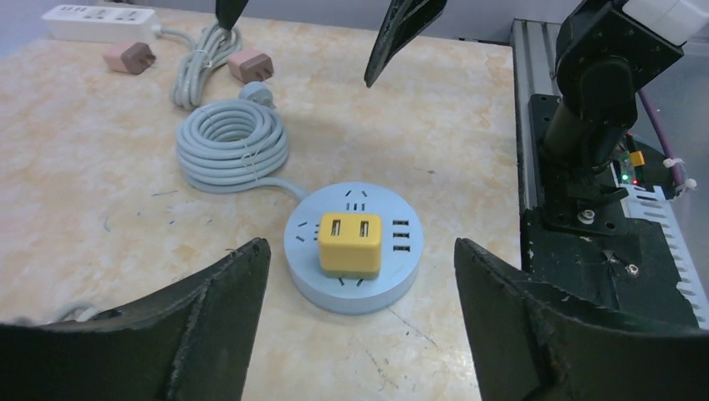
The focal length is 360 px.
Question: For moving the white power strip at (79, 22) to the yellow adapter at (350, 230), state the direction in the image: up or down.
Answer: Down.

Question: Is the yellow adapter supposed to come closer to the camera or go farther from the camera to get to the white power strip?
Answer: Farther.

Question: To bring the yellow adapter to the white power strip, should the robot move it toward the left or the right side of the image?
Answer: Left.

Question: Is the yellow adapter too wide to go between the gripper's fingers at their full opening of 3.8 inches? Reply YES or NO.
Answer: NO.

